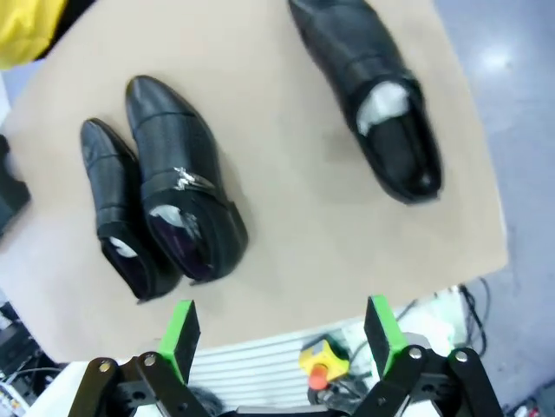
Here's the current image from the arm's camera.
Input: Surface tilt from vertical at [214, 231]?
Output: Around 36 degrees
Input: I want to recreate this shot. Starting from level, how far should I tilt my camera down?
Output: Around 66 degrees
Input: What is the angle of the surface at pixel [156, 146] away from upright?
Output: Around 63 degrees
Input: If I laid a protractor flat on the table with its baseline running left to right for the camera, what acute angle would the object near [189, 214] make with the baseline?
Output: Around 65 degrees
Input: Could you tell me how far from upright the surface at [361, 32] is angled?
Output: Around 54 degrees
